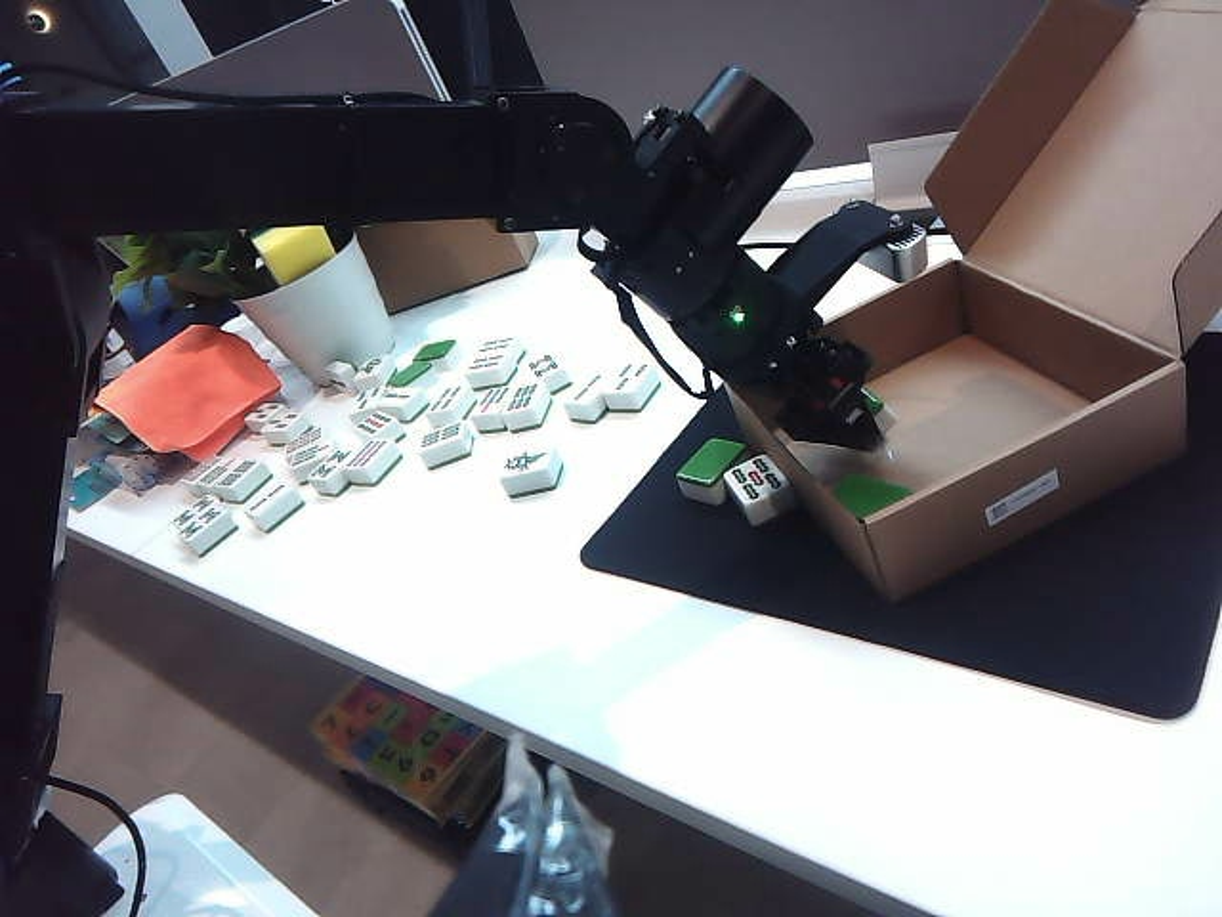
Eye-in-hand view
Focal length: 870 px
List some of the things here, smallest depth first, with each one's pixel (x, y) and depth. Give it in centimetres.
black mat: [1116, 602]; 42.0 cm
mahjong tile: [757, 486]; 55.6 cm
open cardboard box: [1030, 377]; 57.5 cm
mahjong tile: [526, 472]; 68.5 cm
mahjong tile: [629, 388]; 72.9 cm
mahjong tile: [587, 404]; 74.0 cm
mahjong tile: [527, 407]; 76.9 cm
mahjong tile: [449, 444]; 77.6 cm
mahjong tile: [369, 465]; 80.0 cm
mahjong tile: [275, 505]; 80.9 cm
mahjong tile: [547, 369]; 82.0 cm
mahjong tile: [451, 404]; 83.8 cm
mahjong tile: [243, 478]; 85.8 cm
mahjong tile: [493, 363]; 87.3 cm
orange cloth: [191, 394]; 98.2 cm
white plant pot: [335, 312]; 99.1 cm

